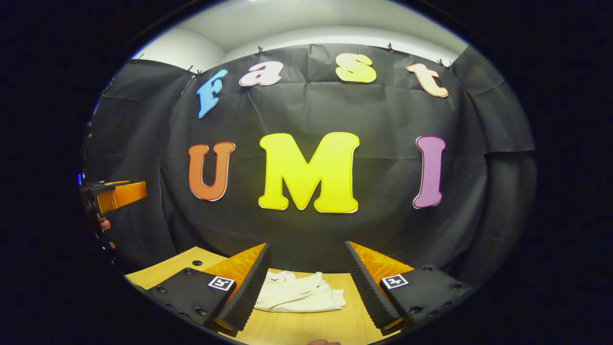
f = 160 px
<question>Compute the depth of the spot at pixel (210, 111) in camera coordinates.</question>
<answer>62.7 centimeters</answer>
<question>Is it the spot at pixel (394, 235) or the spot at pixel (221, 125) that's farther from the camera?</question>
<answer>The spot at pixel (221, 125)</answer>
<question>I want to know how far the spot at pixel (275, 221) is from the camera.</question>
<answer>54.1 centimeters</answer>
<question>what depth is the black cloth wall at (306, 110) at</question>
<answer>53.3 centimeters</answer>
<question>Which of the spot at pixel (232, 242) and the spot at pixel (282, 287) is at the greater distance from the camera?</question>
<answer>The spot at pixel (232, 242)</answer>
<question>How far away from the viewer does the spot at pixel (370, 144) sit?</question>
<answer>47.9 centimeters</answer>
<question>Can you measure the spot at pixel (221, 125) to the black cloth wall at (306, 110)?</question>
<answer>40.8 centimeters</answer>
